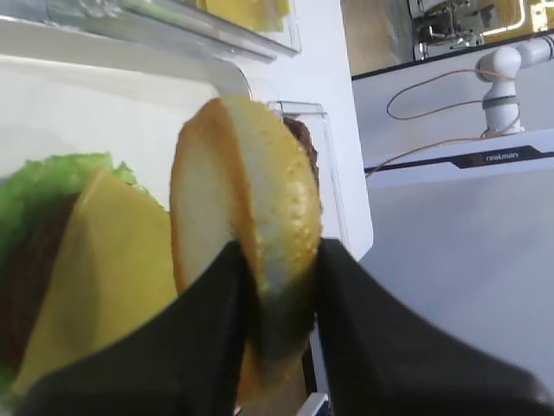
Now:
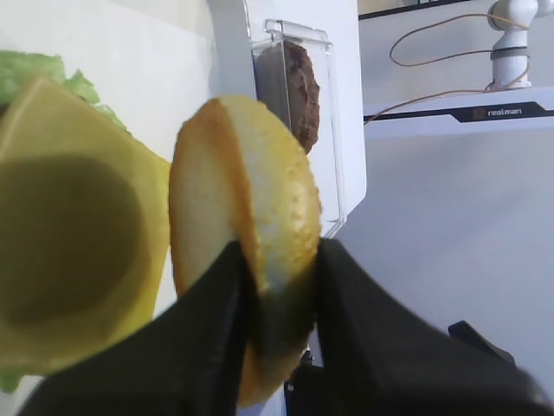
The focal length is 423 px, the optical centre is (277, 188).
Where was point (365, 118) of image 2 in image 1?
[367, 170]
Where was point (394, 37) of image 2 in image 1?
[389, 94]
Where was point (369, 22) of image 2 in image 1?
[364, 82]
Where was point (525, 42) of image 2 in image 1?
[514, 92]
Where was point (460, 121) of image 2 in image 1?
[459, 168]
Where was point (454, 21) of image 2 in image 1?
[445, 75]
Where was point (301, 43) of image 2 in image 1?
[299, 117]
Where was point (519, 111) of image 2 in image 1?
[516, 155]
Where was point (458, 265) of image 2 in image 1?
[477, 312]
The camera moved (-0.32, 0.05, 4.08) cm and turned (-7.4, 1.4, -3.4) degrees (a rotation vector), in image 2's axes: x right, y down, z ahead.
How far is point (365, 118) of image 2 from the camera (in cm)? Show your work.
Match in image 1: (367, 170)
Lens distortion: small
With the camera's turn undone = (367, 170) rotated by (7.4, -1.4, 3.4) degrees = (360, 120)
Shift in x = 360 - 365 = -5 px, too small to triangulate
Depth ≈ 118.7 cm
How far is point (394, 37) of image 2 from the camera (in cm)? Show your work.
Match in image 1: (389, 94)
Lens distortion: small
With the camera's turn undone = (389, 94) rotated by (7.4, -1.4, 3.4) degrees = (389, 42)
Shift in x = 389 - 394 = -5 px, too small to triangulate
Depth ≈ 146.0 cm
